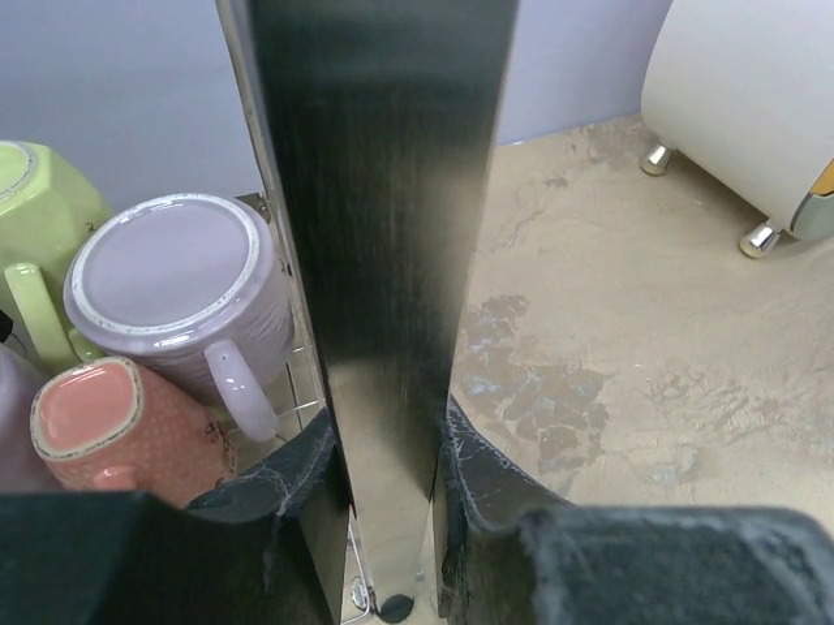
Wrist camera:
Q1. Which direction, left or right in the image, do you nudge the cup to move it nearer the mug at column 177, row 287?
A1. right

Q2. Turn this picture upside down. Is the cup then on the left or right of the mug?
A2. right

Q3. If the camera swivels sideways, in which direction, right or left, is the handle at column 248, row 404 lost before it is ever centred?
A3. right

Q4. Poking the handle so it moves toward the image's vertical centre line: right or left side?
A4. left

